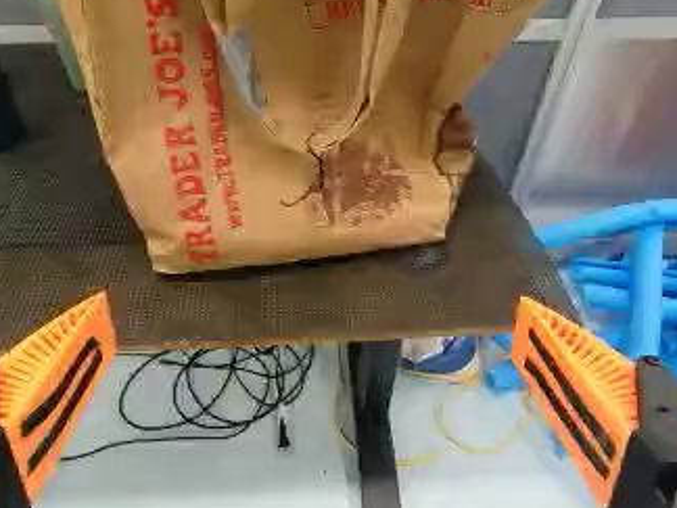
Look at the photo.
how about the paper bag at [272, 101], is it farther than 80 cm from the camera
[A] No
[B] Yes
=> [A]
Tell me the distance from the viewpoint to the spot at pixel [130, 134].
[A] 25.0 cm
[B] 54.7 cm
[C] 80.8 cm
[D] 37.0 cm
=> [D]
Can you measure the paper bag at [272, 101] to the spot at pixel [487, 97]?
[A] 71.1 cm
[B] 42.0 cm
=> [A]
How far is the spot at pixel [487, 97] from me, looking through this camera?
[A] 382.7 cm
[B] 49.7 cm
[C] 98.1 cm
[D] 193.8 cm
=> [C]
